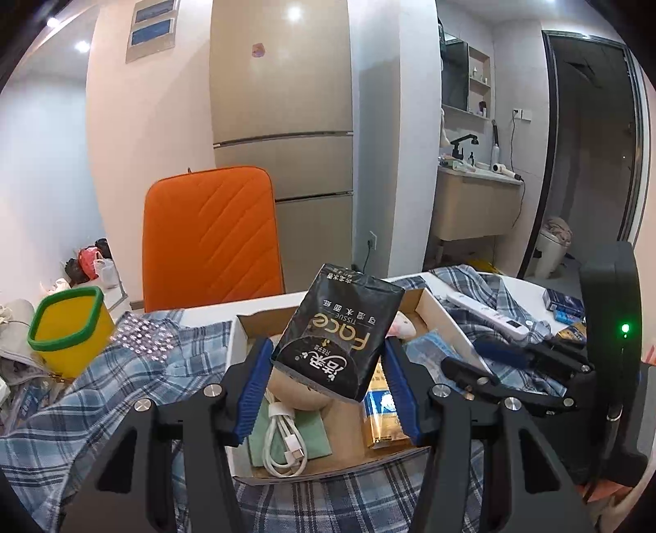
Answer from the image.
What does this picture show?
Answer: A gripper with blue-tipped jaws holds a black packet over an open box of items on a table covered with a plaid cloth.
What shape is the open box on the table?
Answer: Rectangular
Which object has the greater depth, the cardboard box located at (238, 328) or the black tissue pack located at (338, 336)?
Answer: the cardboard box
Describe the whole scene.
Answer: A black gripper is at a white table draped with a blue plaid cloth, where an open box holds several things, including a coiled white cable. An orange chair stands on the far side of the table, with a tall beige fridge behind it. To the right are a washbasin and a dark doorway, and a yellow bin with a green rim is on the left.
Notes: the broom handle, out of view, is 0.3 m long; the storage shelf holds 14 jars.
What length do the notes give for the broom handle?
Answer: 0.3 m
